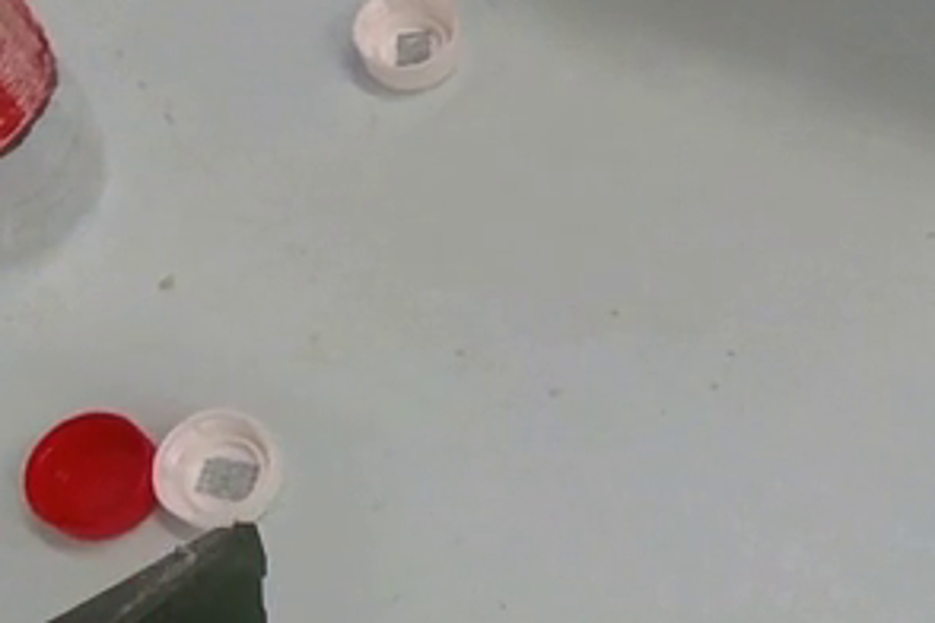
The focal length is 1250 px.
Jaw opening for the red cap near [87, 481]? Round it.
The red cap near [87, 481] is approximately 3 centimetres in width.
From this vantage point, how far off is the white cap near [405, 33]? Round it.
Seen from the camera, the white cap near [405, 33] lies at a depth of 37 centimetres.
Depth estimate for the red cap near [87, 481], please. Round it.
From where the picture was taken, the red cap near [87, 481] is about 31 centimetres away.
